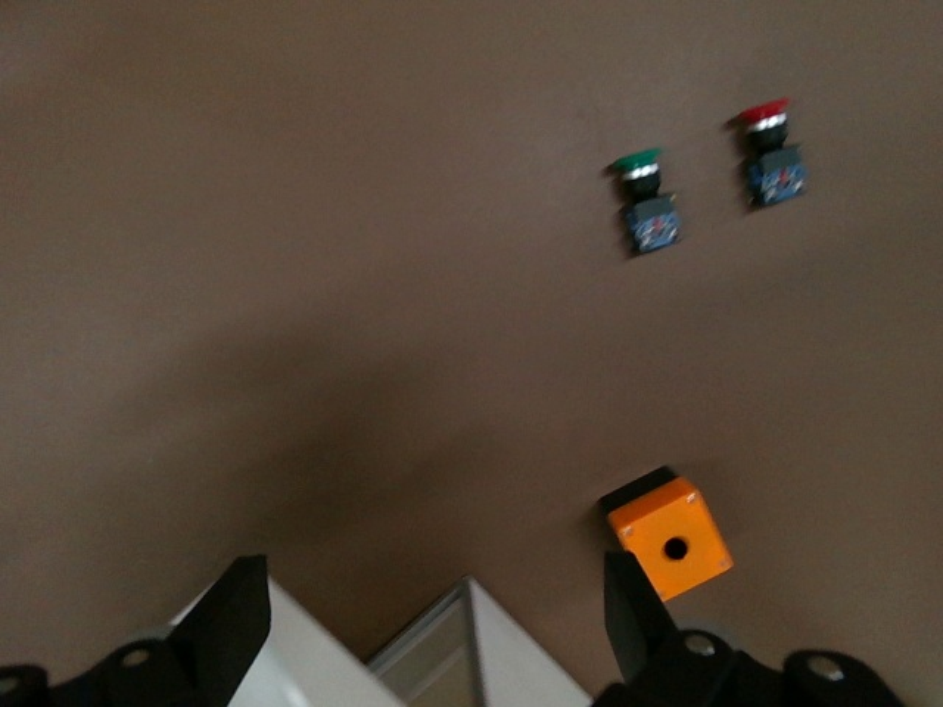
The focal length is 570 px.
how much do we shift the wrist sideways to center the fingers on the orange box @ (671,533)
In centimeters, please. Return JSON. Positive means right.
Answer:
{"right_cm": 17.6}
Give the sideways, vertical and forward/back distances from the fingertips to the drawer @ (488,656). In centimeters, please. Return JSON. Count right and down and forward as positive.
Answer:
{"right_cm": 2.3, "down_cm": 19.5, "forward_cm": 24.1}
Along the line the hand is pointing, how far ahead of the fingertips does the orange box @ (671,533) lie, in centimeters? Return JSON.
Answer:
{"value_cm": 29.2}
